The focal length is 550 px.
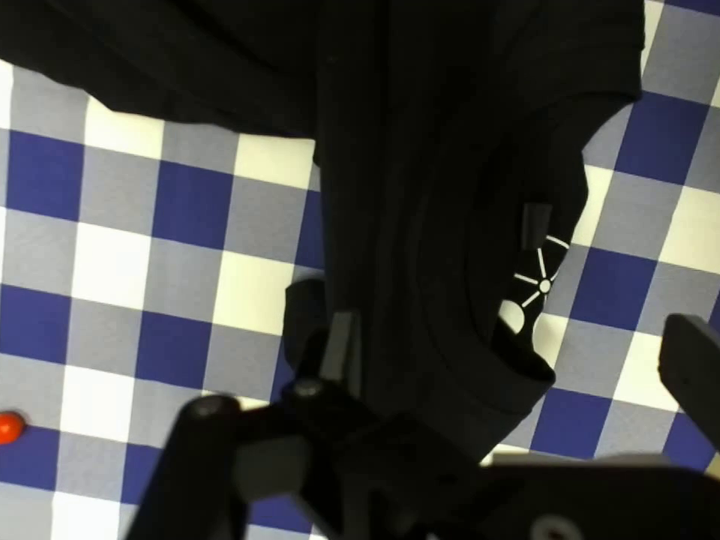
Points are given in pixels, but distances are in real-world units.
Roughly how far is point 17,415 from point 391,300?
23.8 centimetres

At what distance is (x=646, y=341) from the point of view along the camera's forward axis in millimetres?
314

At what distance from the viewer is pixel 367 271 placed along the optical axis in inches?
11.54

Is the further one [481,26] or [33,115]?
[33,115]

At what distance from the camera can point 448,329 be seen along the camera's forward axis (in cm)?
29.9

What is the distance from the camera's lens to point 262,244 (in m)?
0.315

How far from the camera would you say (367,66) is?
0.262 metres

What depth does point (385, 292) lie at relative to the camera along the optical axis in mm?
296

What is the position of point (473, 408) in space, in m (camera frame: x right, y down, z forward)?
(0.064, 0.078, 0.307)

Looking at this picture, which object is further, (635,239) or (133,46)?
(635,239)

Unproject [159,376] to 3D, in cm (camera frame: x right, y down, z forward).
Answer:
(-11.8, 6.4, 33.8)

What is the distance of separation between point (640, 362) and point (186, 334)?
27.0cm

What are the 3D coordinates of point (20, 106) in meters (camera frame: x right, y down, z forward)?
(-0.178, -0.087, 0.306)

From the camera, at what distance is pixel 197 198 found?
1.022ft

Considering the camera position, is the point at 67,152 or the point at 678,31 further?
the point at 67,152

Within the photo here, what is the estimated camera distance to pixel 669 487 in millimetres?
88

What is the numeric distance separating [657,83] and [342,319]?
23.6 cm

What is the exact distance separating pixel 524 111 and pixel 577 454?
8.33 inches

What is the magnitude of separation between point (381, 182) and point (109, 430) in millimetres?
226

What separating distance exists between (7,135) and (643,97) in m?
0.341

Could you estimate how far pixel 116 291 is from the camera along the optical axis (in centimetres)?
32.7
